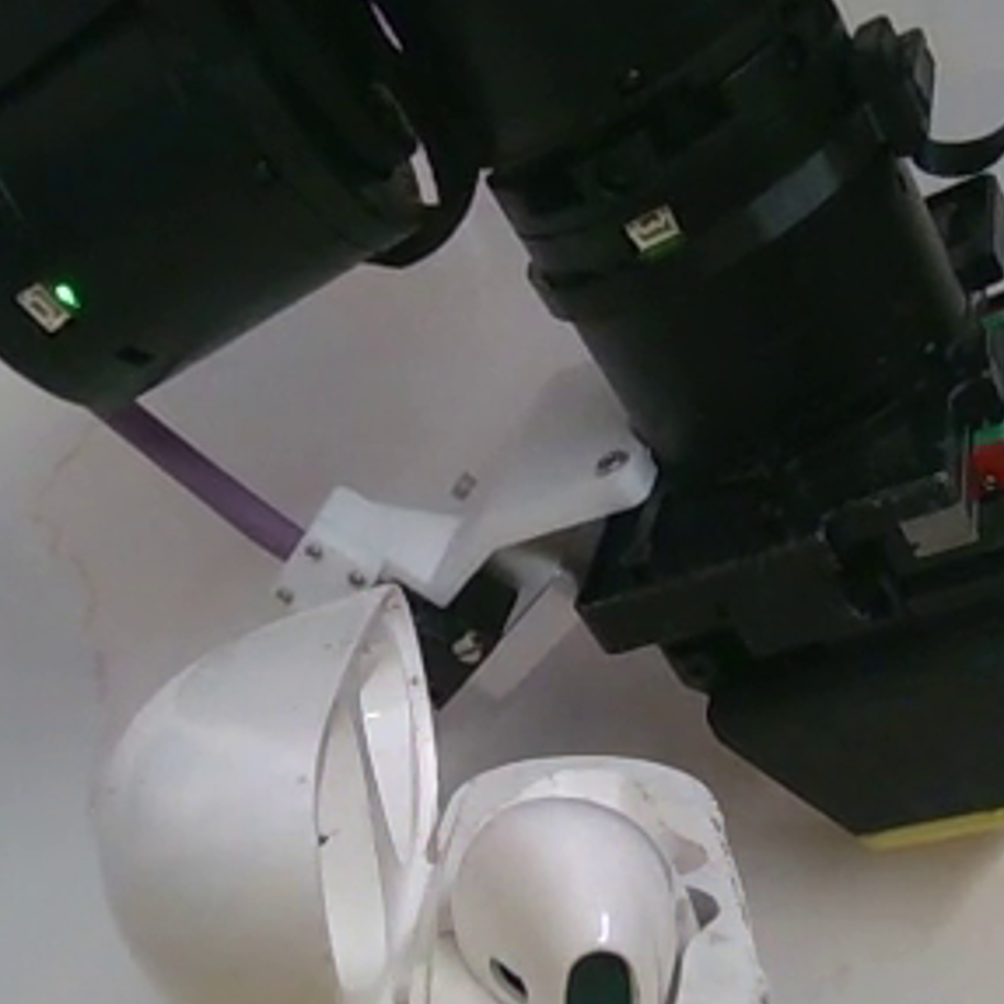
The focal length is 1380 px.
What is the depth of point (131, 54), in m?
0.177
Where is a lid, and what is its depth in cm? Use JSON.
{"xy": [271, 788], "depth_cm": 7.0}
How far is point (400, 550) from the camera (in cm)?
24.9
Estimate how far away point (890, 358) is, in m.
0.202
